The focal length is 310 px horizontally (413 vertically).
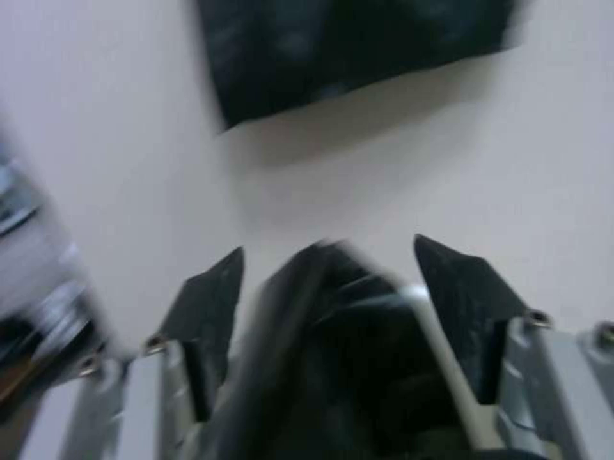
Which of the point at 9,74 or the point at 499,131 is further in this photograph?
the point at 9,74

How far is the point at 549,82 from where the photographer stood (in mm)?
303

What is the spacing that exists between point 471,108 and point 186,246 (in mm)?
437

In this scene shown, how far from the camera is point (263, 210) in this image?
0.45 meters

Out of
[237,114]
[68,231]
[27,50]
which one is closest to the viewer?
[237,114]

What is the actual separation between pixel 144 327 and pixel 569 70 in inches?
28.73

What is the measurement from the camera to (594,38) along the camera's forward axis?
28.1 centimetres

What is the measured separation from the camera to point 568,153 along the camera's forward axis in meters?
0.33

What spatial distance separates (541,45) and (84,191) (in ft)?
2.13

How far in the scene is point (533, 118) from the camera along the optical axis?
32.0 centimetres

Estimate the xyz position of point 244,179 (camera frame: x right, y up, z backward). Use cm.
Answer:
(-8.7, 5.6, -43.4)

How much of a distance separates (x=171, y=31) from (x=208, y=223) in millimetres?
205

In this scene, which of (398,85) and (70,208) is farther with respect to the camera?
(70,208)

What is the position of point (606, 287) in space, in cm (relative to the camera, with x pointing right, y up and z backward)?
(37.2, -5.2, -37.7)

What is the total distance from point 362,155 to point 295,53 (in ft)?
0.45

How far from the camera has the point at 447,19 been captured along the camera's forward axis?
25.8cm

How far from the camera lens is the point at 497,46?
0.27 m

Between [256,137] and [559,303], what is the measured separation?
0.43 meters

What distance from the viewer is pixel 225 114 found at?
12.86 inches

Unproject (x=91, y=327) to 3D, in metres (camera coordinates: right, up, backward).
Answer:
(-0.558, -0.186, -0.794)

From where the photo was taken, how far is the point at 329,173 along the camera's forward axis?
40.1cm

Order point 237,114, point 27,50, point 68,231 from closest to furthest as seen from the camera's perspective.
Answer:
1. point 237,114
2. point 27,50
3. point 68,231
